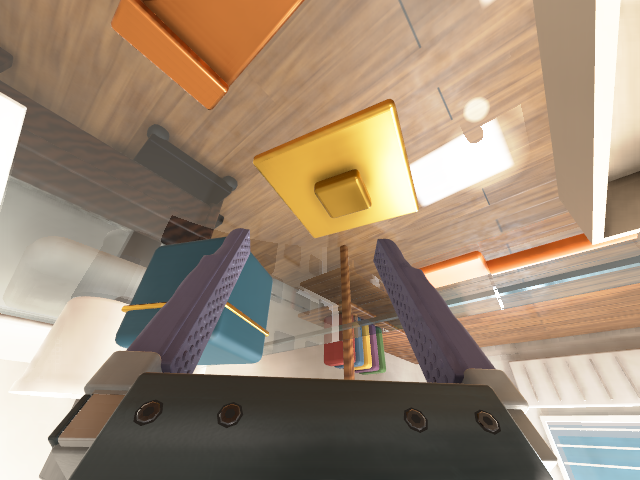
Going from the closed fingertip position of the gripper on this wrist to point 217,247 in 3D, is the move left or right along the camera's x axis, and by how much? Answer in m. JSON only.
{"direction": "left", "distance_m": 0.081}

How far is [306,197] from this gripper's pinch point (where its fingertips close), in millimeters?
34

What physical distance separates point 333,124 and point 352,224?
0.081 m

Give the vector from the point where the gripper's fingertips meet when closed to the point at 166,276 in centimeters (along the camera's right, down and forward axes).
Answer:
(-12.1, 2.6, 4.3)

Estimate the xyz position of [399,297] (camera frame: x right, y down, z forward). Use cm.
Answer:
(3.8, 2.7, 12.3)

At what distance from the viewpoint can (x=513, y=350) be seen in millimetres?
3193

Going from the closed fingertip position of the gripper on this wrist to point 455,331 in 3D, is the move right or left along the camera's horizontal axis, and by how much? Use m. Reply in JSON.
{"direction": "right", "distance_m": 0.052}

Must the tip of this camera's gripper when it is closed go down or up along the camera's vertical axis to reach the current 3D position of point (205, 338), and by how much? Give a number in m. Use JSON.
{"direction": "down", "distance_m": 0.032}

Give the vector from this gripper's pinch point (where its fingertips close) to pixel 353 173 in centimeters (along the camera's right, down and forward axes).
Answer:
(2.4, -4.3, -1.6)

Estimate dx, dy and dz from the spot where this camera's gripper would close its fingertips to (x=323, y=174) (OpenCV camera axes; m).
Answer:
(0.006, -0.044, -0.007)

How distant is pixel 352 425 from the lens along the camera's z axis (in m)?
0.050

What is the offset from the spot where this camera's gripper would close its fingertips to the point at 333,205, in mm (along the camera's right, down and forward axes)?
(13, -26, 0)

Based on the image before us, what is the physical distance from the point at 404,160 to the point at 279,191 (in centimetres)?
8.0

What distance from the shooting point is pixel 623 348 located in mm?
2657

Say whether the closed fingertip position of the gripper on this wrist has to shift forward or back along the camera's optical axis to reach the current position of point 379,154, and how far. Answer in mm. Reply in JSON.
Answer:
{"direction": "back", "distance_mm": 20}

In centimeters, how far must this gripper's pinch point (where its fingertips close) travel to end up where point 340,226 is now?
4.2

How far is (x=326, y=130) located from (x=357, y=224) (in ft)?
0.265

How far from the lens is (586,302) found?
7.169ft

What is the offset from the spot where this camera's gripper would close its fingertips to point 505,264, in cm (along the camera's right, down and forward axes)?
(16.9, 1.8, 6.2)

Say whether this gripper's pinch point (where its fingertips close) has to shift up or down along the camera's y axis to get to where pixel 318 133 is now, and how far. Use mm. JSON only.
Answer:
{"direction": "up", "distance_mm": 61}
